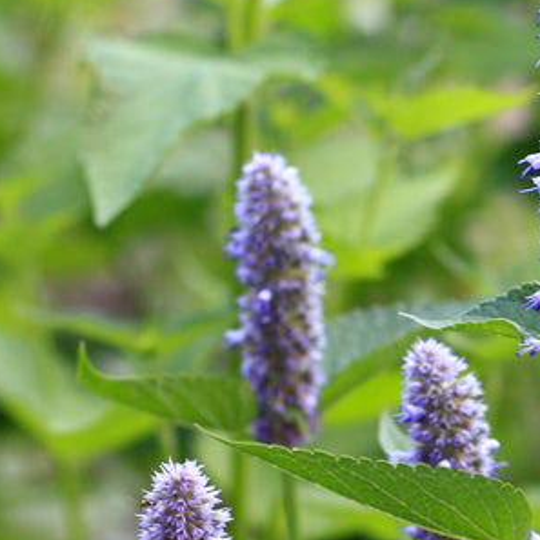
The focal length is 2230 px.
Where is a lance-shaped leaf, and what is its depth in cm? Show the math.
Pixel: (411, 493)
Edge pixels: (215, 435), (528, 522)
Span in the image = sqrt((528 - 215)^2 + (522 - 435)^2) = 325 px
Physical span ≈ 6.4 cm
Distance = focal length * physical span / span in the image = 2230 * 6.4 / 325 = 43.9 cm
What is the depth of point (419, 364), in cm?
46.2
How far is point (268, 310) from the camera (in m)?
0.51
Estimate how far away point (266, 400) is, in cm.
52.3
